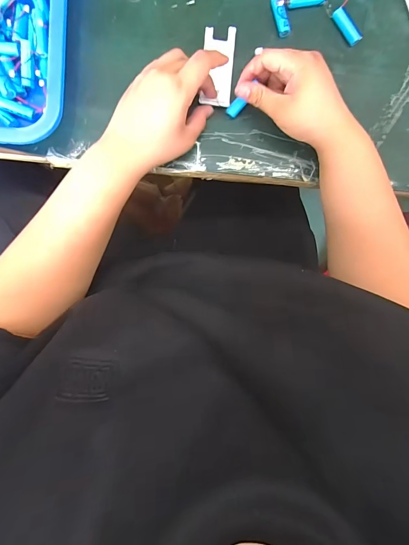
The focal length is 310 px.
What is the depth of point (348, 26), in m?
0.405
